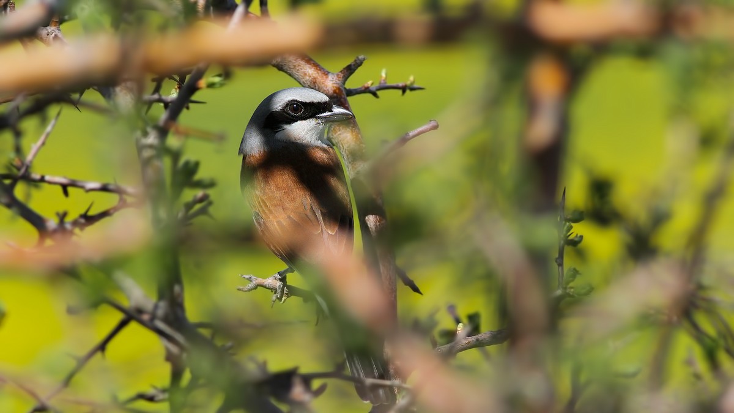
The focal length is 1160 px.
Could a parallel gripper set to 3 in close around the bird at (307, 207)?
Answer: yes
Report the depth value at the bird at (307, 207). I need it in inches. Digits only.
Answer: 21.0
